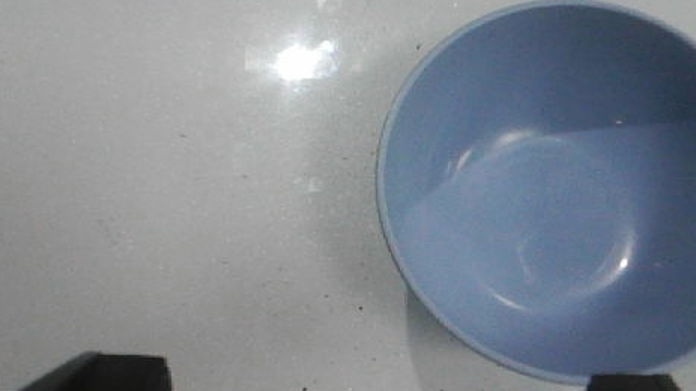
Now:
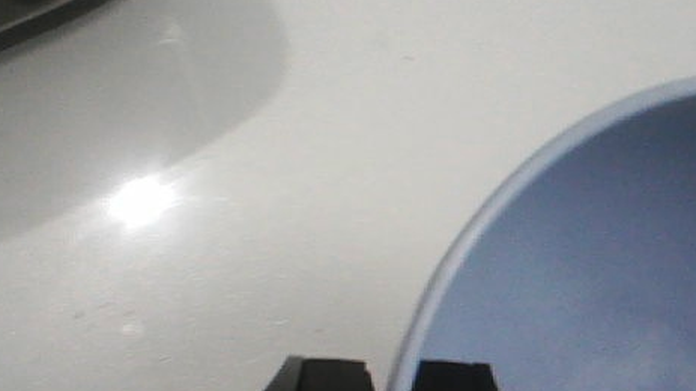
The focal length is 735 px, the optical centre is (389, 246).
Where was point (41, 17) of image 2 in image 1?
out of view
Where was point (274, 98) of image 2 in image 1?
out of view
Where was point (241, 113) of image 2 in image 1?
out of view
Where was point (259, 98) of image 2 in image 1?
out of view
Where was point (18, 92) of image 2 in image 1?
out of view
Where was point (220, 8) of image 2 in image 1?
out of view
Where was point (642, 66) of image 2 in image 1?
out of view
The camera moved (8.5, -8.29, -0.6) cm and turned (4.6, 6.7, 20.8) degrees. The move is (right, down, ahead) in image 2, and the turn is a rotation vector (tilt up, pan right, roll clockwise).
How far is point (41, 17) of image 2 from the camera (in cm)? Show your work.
Match in image 1: out of view, so can't triangulate
Depth by eye ≈ 35.2 cm
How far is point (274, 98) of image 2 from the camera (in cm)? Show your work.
Match in image 1: out of view, so can't triangulate
Depth by eye ≈ 36.5 cm
